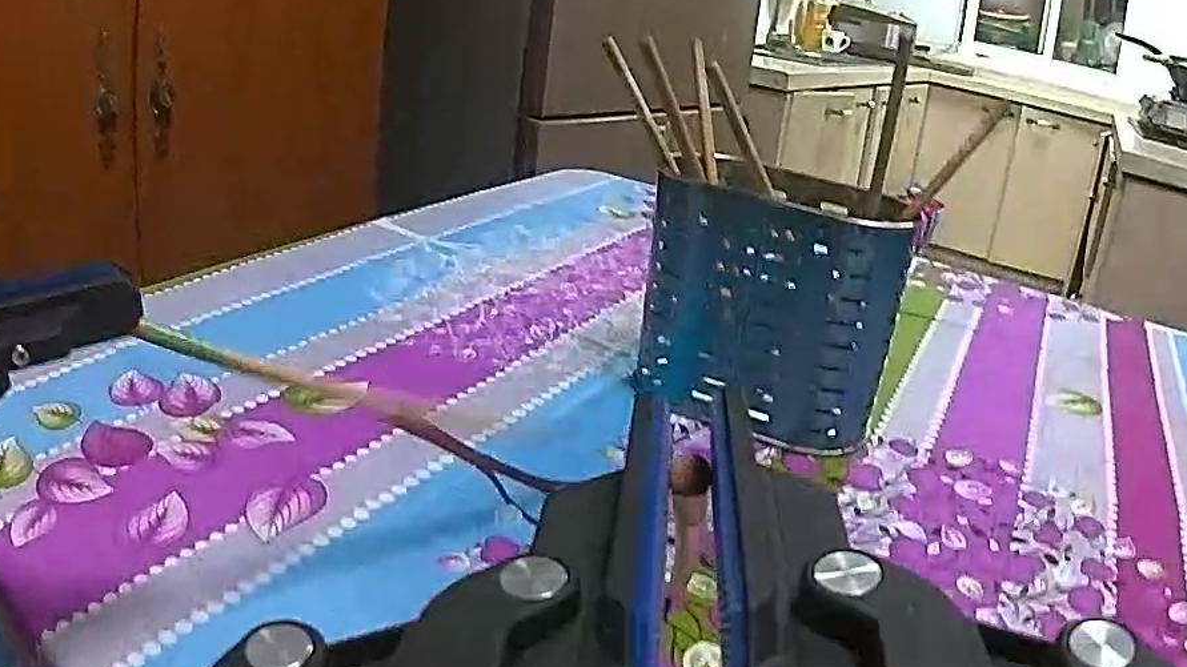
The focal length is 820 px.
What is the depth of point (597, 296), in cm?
62.5
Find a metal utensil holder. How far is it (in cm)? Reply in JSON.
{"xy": [778, 300], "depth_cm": 43.1}
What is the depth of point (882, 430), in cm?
48.1
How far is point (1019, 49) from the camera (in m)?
3.48
